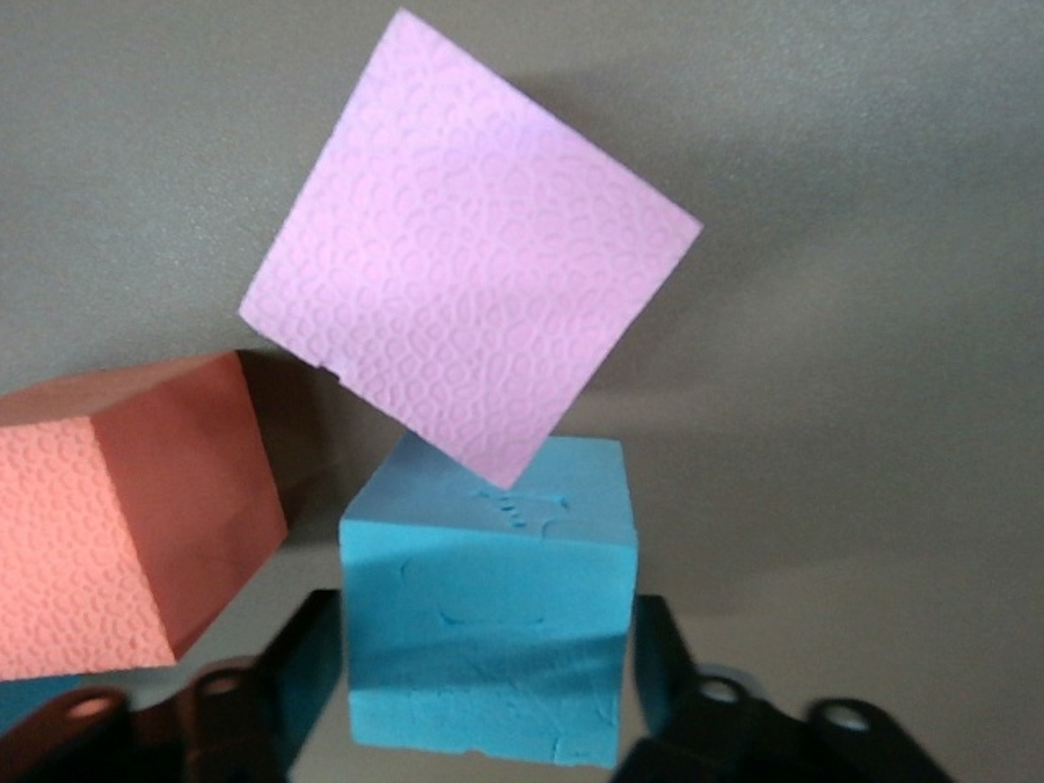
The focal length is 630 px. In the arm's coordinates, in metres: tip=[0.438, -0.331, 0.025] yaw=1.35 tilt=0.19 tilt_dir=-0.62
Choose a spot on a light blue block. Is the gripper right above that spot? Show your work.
Light blue block: at (486, 612)
Spot straight below the gripper: (487, 637)
Offset right in the image ≈ 0.004 m
Offset up in the image ≈ 0.024 m
Image right, in the arm's axes = (cos(yaw), sin(yaw)) = (cos(1.35), sin(1.35)) = (0.219, 0.976)
Image up, in the arm's axes = (-sin(yaw), cos(yaw)) = (-0.976, 0.219)
Move = offset right × image right + offset up × image up = 0.004 × (0.219, 0.976) + 0.024 × (-0.976, 0.219) = (-0.023, 0.009) m
New position = tip + move = (0.438, -0.331) + (-0.023, 0.009) = (0.415, -0.322) m
Distance to move = √((-0.023)² + 0.009²) = 0.025 m
Lined up (within 0.02 m)? 0.025 ≥ 0.02, so no
